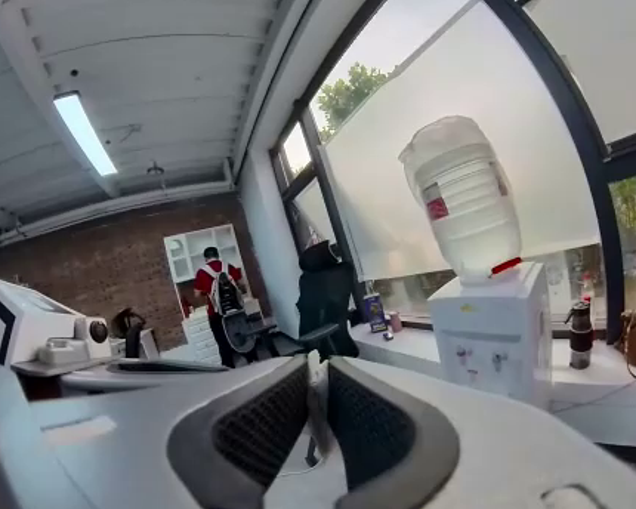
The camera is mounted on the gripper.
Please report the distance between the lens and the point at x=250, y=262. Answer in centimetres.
about 330.4cm
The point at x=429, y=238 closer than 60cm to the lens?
no
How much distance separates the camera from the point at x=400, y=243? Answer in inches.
about 58.2in
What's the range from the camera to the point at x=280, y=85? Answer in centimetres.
about 166.7cm
